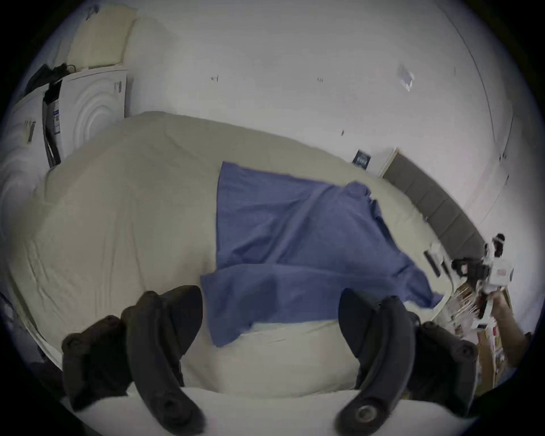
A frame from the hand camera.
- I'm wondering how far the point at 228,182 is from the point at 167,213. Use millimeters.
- About 162mm
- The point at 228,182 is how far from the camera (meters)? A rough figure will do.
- About 0.37m
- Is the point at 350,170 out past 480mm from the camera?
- Yep
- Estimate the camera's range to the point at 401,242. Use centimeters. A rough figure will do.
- About 50cm
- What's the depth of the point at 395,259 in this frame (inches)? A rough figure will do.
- About 15in
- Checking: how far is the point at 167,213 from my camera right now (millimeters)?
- About 253mm
